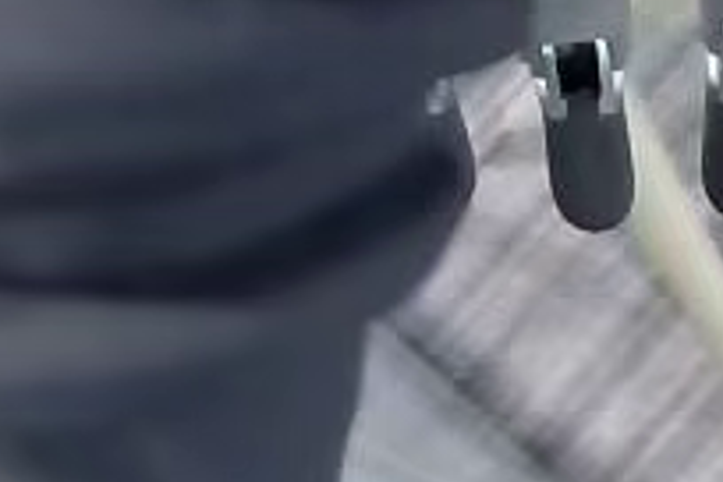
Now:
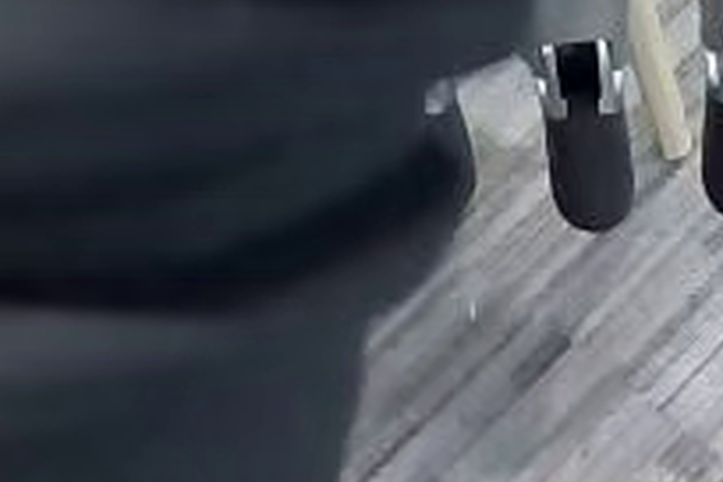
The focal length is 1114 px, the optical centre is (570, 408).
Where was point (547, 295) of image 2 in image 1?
out of view
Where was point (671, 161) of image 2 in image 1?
out of view
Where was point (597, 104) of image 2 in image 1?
on the gripper
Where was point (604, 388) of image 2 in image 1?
out of view
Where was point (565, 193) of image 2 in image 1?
on the gripper
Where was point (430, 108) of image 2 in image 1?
on the gripper
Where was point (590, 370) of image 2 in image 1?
out of view
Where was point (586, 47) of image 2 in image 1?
on the gripper
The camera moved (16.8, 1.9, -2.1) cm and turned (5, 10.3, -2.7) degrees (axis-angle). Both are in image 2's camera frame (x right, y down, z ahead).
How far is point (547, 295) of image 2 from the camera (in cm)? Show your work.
Same point in image 1: out of view, so can't triangulate
Depth ≈ 75.4 cm
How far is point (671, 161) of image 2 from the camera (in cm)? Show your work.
Same point in image 1: out of view, so can't triangulate
Depth ≈ 78.8 cm
